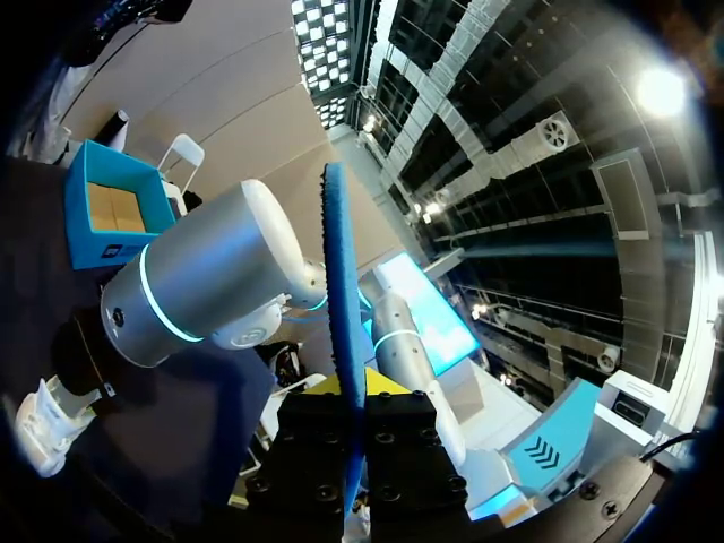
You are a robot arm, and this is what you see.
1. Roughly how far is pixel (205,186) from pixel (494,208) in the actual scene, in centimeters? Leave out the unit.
736.6
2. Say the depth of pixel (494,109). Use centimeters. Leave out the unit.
394.1
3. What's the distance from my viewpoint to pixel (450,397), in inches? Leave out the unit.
85.6
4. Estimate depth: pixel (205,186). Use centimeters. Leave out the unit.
212.5
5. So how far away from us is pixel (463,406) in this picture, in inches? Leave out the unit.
88.5
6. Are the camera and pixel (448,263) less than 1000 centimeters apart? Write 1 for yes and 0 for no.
1
